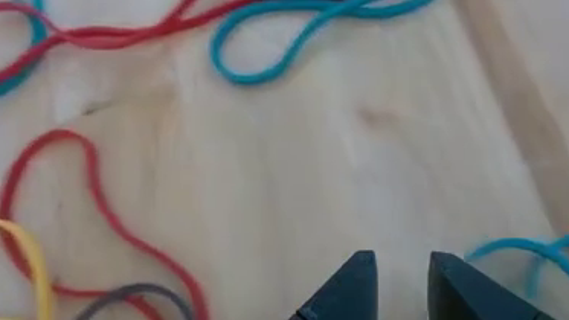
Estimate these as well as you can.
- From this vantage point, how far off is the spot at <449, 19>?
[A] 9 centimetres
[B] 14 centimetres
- B
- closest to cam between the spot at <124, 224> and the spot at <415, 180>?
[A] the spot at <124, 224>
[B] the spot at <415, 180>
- B
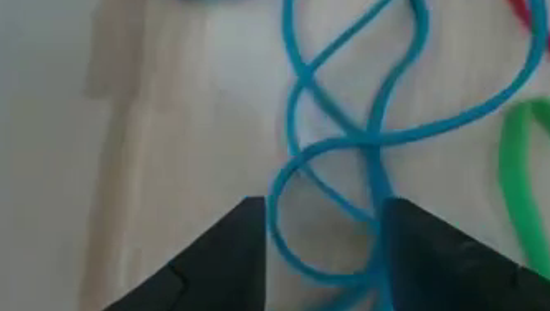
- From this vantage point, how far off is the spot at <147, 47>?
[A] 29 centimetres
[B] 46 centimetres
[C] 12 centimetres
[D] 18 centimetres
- C
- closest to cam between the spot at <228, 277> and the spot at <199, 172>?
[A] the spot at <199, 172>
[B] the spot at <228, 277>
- B
